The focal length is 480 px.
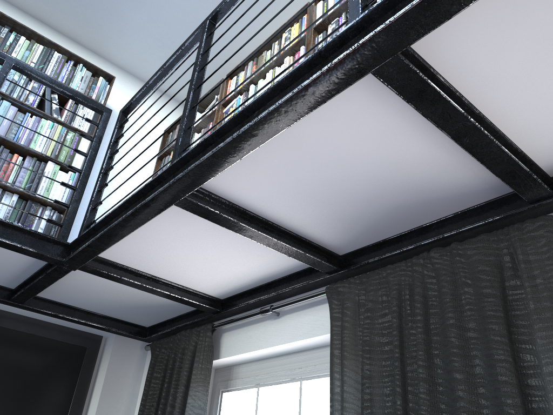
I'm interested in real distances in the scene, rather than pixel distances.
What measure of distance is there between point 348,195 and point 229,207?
0.44 m

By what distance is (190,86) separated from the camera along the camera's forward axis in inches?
74.0

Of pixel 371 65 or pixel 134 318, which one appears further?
pixel 134 318

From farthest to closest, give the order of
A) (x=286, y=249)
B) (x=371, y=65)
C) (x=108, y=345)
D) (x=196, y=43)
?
(x=108, y=345), (x=196, y=43), (x=286, y=249), (x=371, y=65)

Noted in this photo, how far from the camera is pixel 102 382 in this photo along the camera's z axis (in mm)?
3011

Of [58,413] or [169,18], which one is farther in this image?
[169,18]

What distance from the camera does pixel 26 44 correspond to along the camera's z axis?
3.22m

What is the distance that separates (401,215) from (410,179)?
0.78 ft

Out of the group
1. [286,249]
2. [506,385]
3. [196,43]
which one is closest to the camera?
[506,385]

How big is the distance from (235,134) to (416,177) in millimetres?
628

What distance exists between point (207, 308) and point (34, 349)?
3.88 feet

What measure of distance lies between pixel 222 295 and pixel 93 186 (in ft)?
4.76

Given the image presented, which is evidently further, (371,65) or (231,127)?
(231,127)

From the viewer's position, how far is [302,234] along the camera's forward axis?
76.9 inches

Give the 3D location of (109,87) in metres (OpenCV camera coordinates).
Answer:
(-1.24, -0.75, 3.55)

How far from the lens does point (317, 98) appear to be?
46.4 inches

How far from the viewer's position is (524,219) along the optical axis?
62.3 inches

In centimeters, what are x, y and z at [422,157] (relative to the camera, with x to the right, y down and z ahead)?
(45, -9, 147)

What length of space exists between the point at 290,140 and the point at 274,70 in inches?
63.7

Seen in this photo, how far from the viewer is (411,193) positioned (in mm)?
1639

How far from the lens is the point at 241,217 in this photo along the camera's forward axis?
5.97 feet

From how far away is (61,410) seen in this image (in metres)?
2.89

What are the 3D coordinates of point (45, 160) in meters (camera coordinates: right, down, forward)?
(-1.46, -0.17, 3.03)
